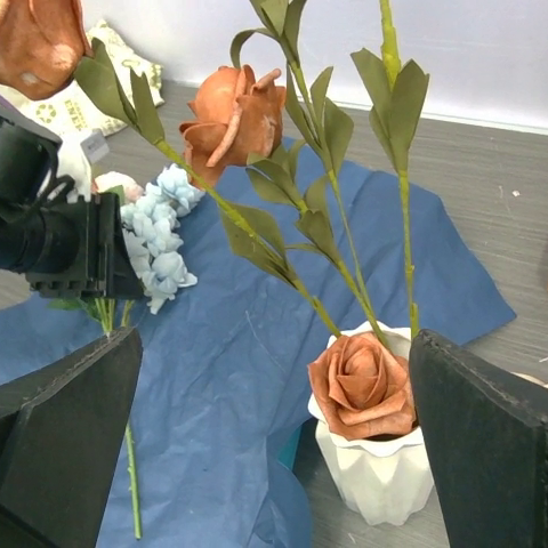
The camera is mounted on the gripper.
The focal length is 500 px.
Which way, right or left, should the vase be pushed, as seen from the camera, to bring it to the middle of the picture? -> Left
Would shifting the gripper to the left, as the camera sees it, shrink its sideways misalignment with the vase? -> No
